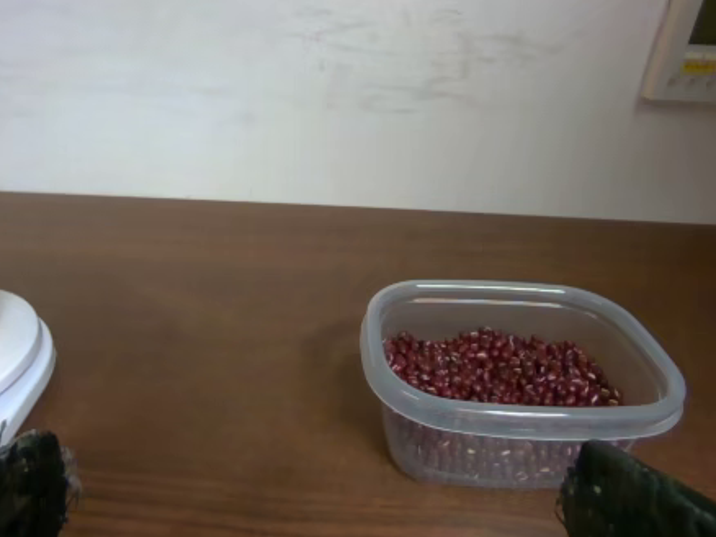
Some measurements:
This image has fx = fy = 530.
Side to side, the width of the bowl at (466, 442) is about 0.157m.
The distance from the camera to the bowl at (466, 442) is 0.260m.
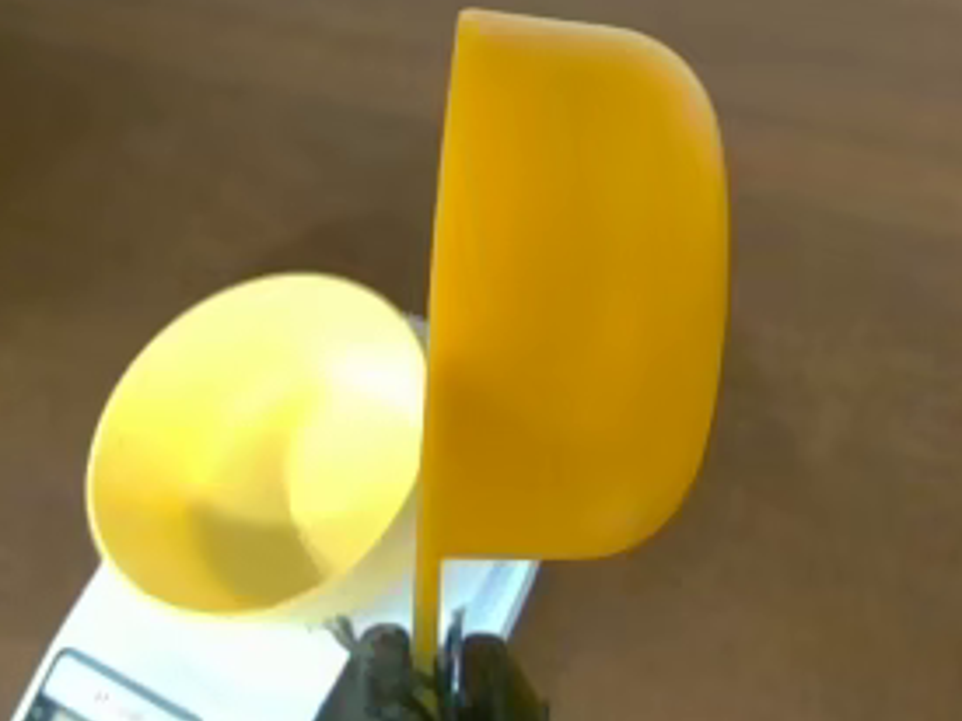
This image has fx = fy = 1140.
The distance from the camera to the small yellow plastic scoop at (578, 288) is 0.101m.
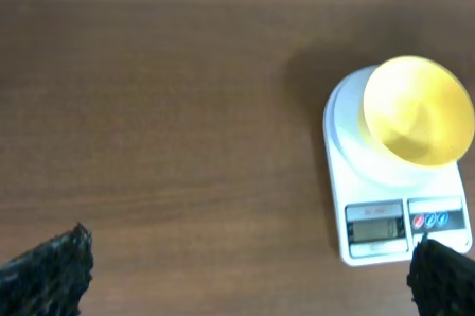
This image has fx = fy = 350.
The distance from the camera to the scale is 0.379m.
